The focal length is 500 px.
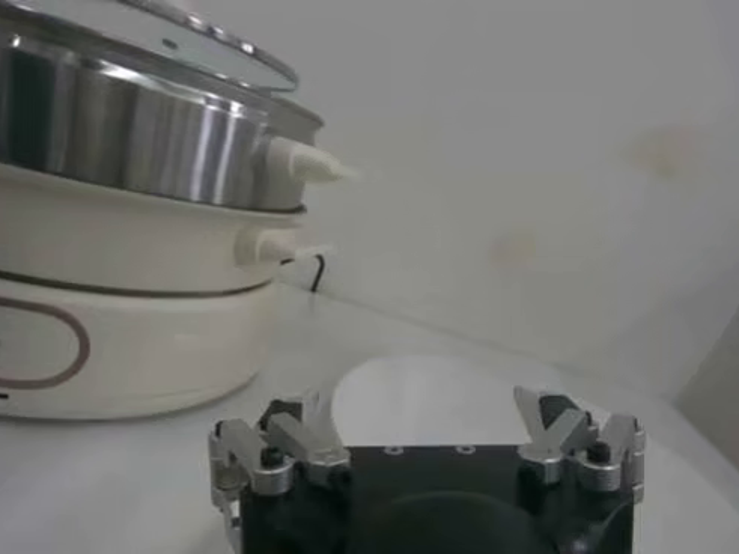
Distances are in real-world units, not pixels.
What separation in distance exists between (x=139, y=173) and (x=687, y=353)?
27.57 inches

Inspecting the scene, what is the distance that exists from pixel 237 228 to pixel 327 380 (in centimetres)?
19.7

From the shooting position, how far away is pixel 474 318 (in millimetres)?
695

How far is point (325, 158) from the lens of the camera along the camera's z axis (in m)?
0.335

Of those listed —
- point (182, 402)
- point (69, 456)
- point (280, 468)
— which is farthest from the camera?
point (182, 402)

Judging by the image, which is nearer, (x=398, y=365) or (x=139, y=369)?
(x=139, y=369)

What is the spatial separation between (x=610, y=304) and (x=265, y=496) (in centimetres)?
63.5

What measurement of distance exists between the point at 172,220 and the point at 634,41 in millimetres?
605

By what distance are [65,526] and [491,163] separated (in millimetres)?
581

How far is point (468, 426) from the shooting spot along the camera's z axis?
0.427 m

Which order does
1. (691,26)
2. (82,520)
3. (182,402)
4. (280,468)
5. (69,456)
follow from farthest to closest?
1. (691,26)
2. (182,402)
3. (69,456)
4. (82,520)
5. (280,468)

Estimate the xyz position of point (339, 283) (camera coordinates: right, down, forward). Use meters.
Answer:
(-0.042, 0.010, 0.716)

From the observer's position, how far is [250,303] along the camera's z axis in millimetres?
363

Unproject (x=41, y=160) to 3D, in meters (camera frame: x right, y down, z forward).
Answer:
(-0.163, -0.058, 0.257)

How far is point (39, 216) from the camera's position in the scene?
10.41 inches

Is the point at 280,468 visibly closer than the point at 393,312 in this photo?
Yes

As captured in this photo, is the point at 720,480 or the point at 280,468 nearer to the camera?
the point at 280,468

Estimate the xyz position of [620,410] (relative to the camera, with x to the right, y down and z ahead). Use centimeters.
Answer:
(30.3, 16.0, 58.0)

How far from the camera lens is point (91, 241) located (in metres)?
0.276

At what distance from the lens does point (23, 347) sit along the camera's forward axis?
0.910ft

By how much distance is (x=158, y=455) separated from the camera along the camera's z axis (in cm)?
30.7

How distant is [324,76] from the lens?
2.221 feet

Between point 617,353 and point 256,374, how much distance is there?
50.3cm
